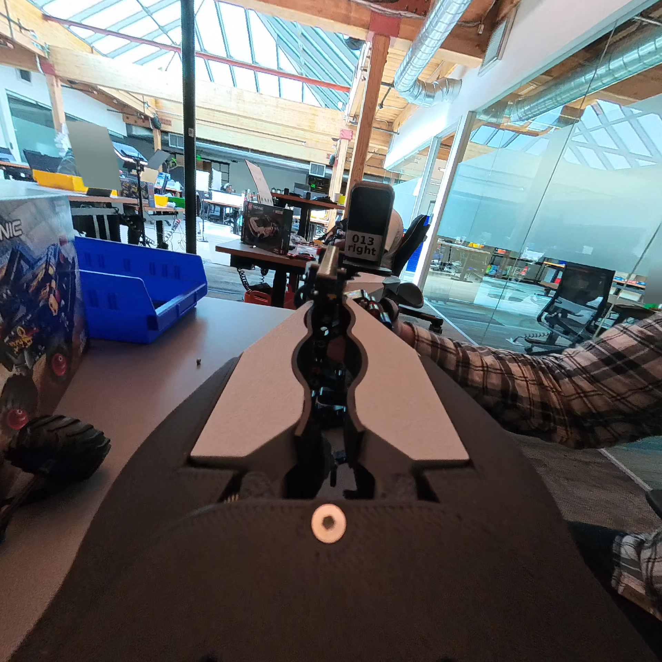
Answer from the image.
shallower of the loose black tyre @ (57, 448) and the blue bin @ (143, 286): The loose black tyre.
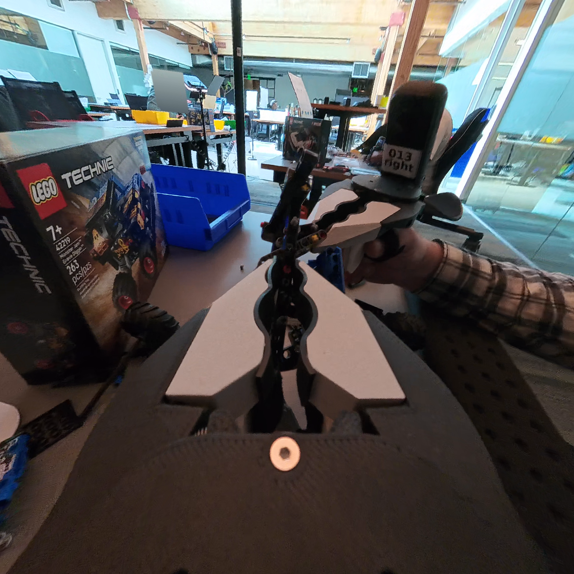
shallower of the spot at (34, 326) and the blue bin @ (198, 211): The spot at (34, 326).
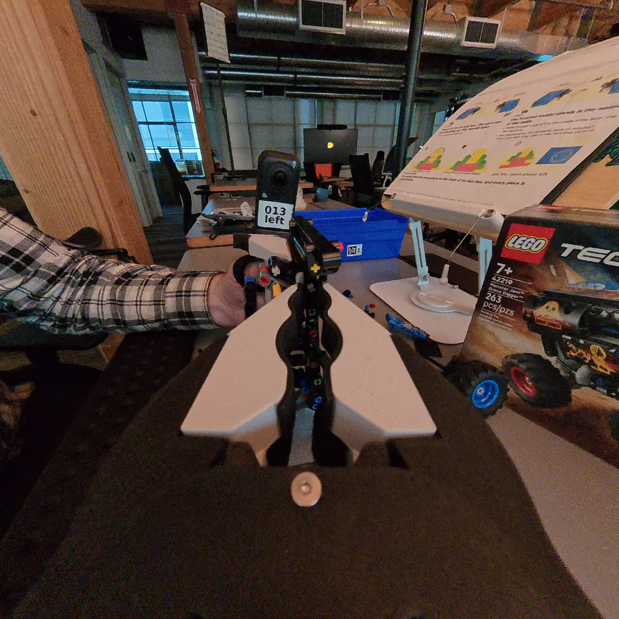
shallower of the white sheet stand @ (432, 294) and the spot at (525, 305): The spot at (525, 305).
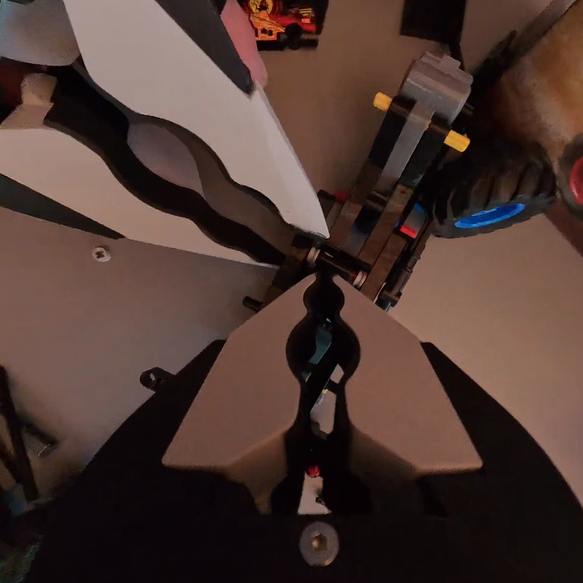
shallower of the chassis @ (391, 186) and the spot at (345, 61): The chassis @ (391, 186).
